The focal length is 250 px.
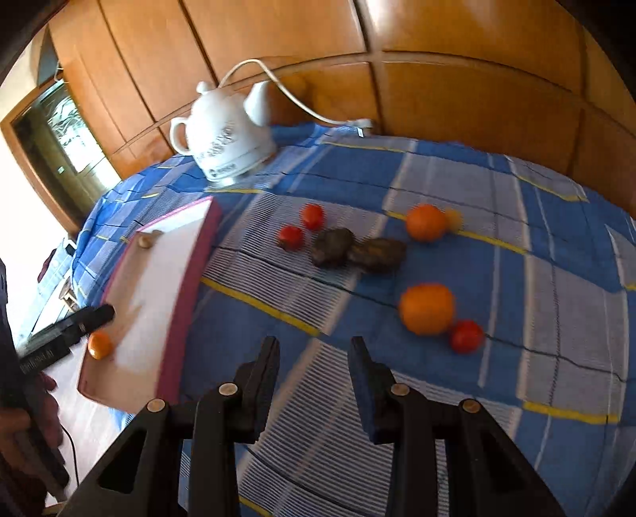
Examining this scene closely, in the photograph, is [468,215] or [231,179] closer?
[468,215]

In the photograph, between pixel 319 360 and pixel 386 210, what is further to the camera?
pixel 386 210

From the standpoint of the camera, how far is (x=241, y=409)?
69 millimetres

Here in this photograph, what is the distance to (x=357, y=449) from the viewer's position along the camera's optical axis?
134 mm

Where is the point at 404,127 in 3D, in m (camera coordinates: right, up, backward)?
(0.171, 0.279, -0.370)

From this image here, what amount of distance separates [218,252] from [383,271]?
19.9cm

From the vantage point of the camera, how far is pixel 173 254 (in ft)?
1.034

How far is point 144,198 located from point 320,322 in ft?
2.147

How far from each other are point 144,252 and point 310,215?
308 millimetres

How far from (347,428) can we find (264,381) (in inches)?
3.88

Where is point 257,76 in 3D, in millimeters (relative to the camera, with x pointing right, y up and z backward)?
(-121, 438, -388)

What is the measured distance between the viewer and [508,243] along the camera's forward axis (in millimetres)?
196

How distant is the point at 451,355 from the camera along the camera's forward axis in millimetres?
158

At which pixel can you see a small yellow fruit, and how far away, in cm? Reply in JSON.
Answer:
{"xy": [452, 218], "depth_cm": 21.2}

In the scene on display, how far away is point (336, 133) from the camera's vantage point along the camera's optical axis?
0.418 metres

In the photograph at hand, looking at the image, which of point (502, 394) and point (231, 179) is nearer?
point (502, 394)

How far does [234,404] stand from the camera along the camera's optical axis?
0.070m

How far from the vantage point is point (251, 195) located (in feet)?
1.130
